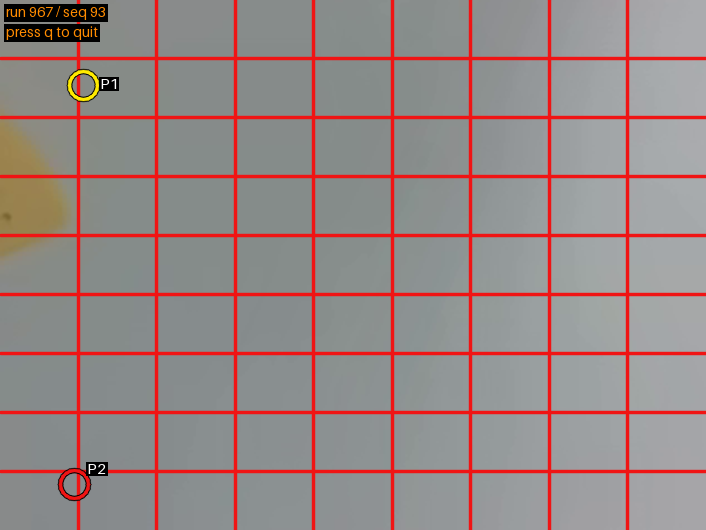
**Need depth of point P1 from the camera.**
48.4 cm

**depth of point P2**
39.9 cm

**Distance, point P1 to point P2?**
15.5 cm

